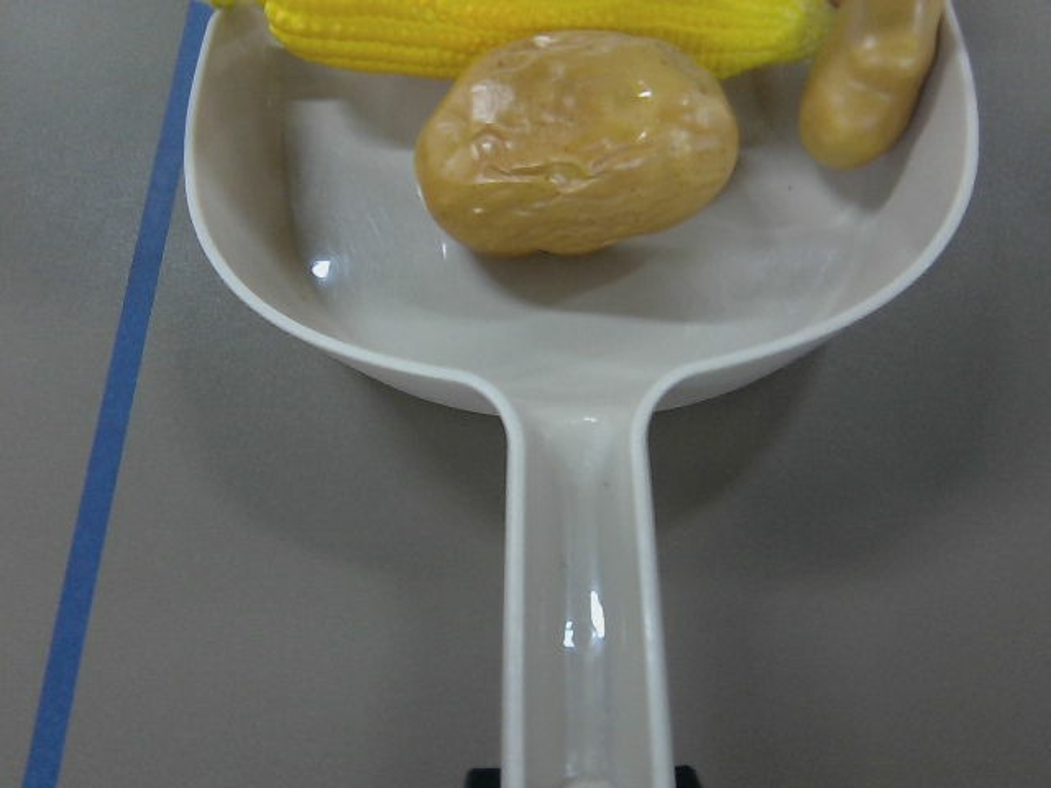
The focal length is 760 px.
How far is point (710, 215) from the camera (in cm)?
24.6
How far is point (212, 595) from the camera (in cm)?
22.4
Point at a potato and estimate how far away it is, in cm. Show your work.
Pixel: (578, 140)
Endpoints: (421, 187), (723, 94)
Apparent size = sqrt((723 - 421)^2 + (187 - 94)^2) = 316 px
Physical size ≈ 8.6 cm
Distance = focal length * physical size / apparent size = 760 * 8.6 / 316 = 20.7 cm
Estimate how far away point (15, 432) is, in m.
0.241
